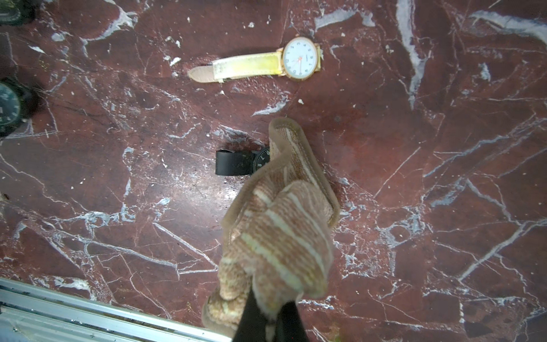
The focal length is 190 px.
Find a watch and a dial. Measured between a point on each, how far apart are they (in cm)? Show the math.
Watch: pixel (234, 163), depth ≈ 17.7 cm
Dial: pixel (300, 56), depth ≈ 16.2 cm
Gap in the image plane ≈ 10.2 cm
Depth gap = 17.7 - 16.2 = 1.5 cm
Distance = √(gap in the image plane² + depth gap²) = √(10.2² + 1.5²) = 10.3 cm
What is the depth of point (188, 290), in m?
0.252
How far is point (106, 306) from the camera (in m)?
0.273
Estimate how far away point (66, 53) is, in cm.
19.0
